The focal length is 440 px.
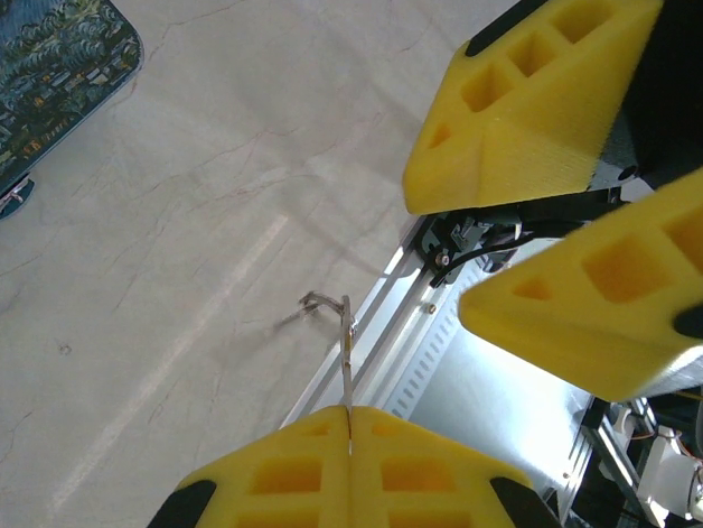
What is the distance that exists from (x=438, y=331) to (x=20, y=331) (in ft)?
1.162

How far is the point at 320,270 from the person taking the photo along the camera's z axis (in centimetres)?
35.9

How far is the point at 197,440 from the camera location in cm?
30.4

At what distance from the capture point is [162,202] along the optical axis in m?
0.277

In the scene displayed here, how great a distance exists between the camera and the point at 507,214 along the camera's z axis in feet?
1.351

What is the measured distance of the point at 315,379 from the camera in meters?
0.364

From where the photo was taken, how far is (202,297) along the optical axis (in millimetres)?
298

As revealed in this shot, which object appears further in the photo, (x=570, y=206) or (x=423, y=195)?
(x=570, y=206)

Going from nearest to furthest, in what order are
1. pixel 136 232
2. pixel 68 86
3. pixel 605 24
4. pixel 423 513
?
pixel 423 513 → pixel 605 24 → pixel 68 86 → pixel 136 232

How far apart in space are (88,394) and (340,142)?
25.3 cm

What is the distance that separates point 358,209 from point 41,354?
0.246m

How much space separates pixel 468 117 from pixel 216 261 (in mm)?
238

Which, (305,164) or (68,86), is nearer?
(68,86)

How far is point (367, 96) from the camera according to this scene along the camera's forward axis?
1.229 ft

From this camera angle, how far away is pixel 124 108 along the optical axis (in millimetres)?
259

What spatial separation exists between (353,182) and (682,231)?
0.312 meters

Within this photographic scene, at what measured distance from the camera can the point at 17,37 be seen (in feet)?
0.548

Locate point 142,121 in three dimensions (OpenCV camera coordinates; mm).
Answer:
(-127, -87, 266)

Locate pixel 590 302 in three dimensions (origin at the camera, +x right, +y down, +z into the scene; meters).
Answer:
(0.040, 0.006, 0.073)

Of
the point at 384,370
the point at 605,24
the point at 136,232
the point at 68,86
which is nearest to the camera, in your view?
the point at 605,24

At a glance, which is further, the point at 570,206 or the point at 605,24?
the point at 570,206

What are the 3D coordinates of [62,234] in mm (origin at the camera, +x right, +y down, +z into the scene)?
(-163, -16, 244)

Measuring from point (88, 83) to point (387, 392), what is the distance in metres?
0.339
